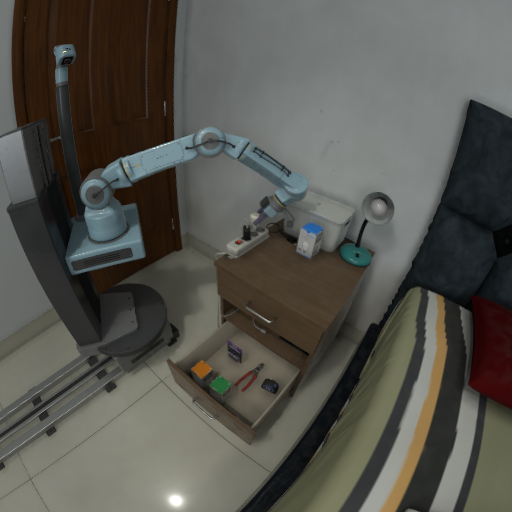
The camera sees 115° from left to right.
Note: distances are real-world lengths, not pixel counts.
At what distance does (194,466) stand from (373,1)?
1919mm

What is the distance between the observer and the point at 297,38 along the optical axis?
775 millimetres

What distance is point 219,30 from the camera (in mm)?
940

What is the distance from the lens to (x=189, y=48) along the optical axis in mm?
1098

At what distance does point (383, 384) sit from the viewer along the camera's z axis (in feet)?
1.676

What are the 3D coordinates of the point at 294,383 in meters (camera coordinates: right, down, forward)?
(0.168, 0.556, 1.009)

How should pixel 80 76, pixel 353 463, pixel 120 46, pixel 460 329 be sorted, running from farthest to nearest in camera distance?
pixel 120 46 > pixel 80 76 > pixel 460 329 > pixel 353 463

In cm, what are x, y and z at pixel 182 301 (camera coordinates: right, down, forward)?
(-45.1, 27.9, 150.5)

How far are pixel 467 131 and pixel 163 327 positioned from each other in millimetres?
1399

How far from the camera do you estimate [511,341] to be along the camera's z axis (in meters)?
0.433

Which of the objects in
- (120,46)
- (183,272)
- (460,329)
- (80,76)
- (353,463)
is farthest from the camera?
(183,272)

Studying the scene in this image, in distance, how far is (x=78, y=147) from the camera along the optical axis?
0.976 metres

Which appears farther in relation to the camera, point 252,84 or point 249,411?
point 252,84

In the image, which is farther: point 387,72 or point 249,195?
point 249,195

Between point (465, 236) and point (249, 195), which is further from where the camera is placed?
point (249, 195)

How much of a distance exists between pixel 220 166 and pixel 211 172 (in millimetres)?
93

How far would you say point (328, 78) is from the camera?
80.5cm

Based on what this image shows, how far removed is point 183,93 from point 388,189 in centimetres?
127.2

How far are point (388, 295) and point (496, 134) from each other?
0.835m

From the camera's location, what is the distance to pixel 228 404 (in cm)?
94.6

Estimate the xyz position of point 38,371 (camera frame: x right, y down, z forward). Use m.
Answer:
(-1.199, 0.637, 0.941)

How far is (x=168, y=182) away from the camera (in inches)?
61.39

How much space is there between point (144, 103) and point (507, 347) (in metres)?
1.870
